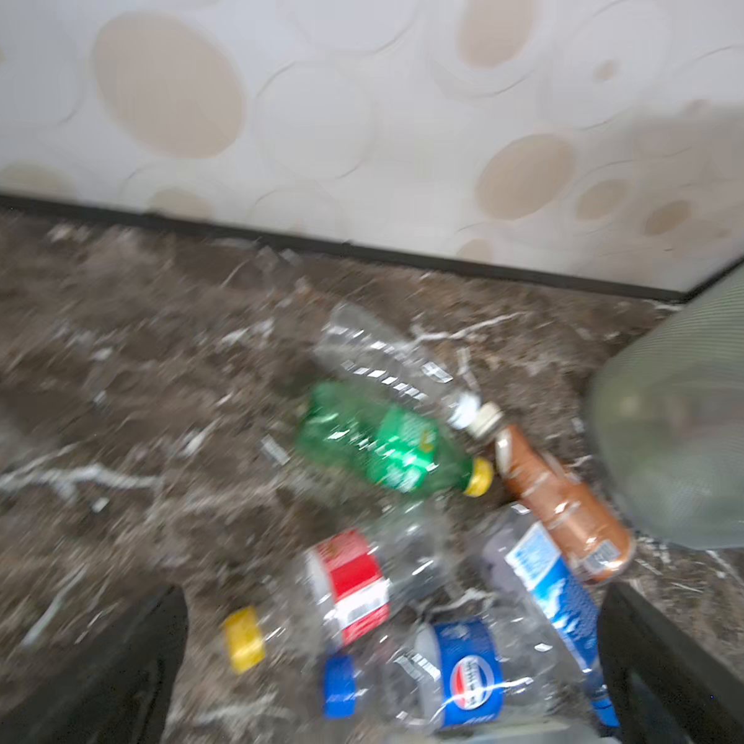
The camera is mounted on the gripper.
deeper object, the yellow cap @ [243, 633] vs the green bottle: green bottle
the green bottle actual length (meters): 0.16
